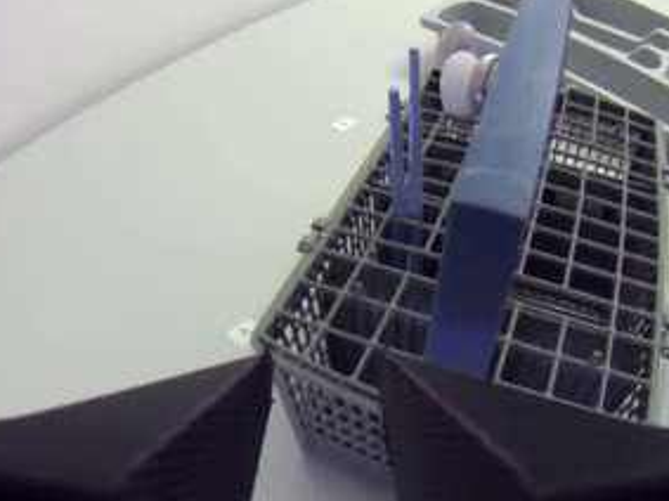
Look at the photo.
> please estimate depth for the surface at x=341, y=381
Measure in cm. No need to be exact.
Maybe 20 cm.
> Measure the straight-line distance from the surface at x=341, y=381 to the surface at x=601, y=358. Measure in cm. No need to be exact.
Looks like 10 cm.
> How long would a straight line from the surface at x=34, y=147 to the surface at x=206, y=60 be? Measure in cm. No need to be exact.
23 cm
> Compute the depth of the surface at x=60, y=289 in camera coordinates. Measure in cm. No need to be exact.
That's 37 cm.
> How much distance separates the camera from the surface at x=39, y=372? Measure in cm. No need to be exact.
Its depth is about 32 cm.
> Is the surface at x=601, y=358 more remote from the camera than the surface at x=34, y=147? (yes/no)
No.
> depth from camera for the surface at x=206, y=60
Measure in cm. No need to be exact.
60 cm or so.
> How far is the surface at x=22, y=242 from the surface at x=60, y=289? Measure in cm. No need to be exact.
Somewhere around 8 cm.
